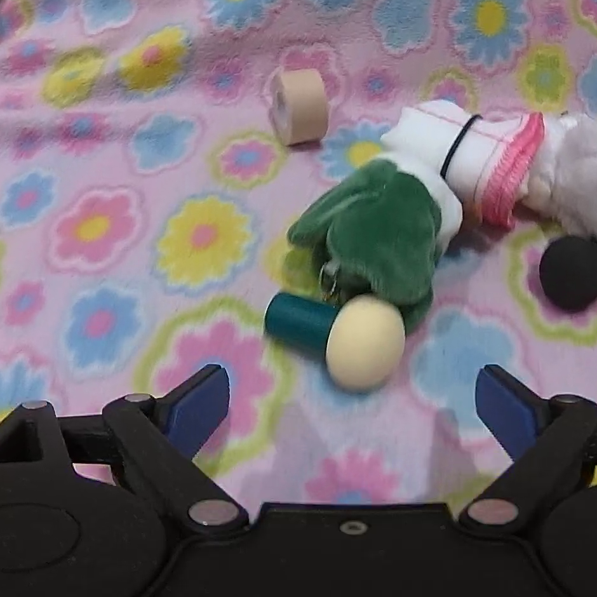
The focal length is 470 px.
If every pixel's x is replaced by image width minus x, does the black foam ball then sit to the right or left of the green plush toy? Answer in JSON. Answer: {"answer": "left"}
For a vector drawn from the green plush toy to the black foam ball in image coordinates, does its horizontal component point left or right? Answer in JSON. Answer: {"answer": "right"}
